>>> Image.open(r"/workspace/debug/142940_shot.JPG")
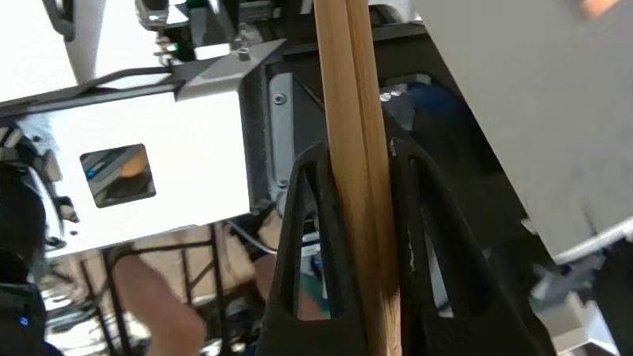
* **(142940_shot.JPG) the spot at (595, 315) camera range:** 11.7 in.
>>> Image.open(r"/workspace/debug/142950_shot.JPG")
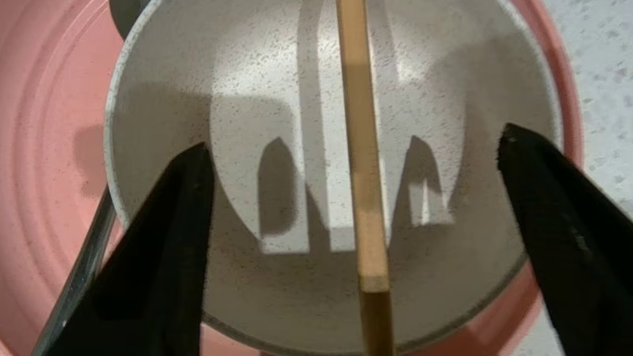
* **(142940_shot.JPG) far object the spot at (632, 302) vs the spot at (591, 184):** The spot at (632, 302).
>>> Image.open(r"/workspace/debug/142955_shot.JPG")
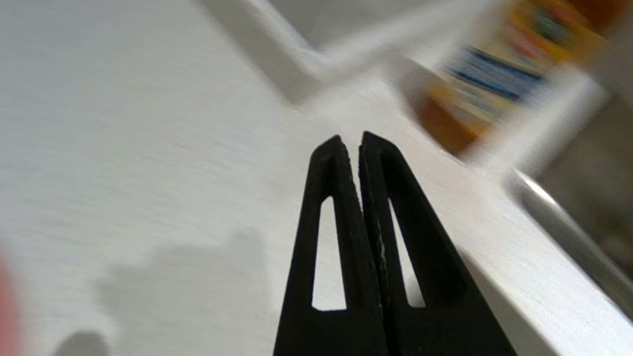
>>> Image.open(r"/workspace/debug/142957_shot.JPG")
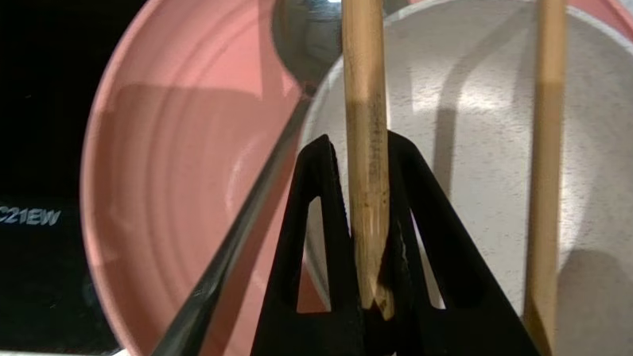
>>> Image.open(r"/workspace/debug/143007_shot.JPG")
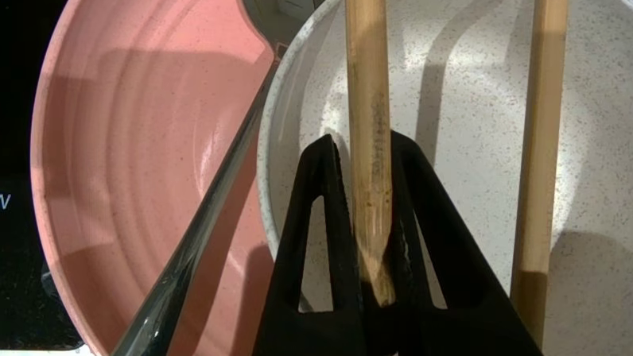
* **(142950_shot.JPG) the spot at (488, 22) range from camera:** 5.8 in.
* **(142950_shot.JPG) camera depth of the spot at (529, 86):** 5.6 in.
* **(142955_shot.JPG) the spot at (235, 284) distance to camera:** 12.7 in.
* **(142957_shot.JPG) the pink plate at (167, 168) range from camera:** 7.1 in.
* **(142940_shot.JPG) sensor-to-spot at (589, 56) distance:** 6.9 in.
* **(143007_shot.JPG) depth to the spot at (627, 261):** 5.9 in.
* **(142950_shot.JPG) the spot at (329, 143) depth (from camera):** 7.2 in.
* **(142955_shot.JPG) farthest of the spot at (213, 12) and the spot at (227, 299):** The spot at (213, 12).
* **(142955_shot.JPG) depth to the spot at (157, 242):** 12.6 in.
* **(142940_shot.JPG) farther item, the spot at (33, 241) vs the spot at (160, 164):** The spot at (160, 164).
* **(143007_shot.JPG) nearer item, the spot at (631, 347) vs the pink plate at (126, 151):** The spot at (631, 347).
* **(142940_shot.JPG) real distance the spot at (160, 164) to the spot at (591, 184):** 13.7 in.
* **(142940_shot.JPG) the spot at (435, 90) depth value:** 17.2 in.
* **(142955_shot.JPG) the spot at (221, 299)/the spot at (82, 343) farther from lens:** The spot at (221, 299).
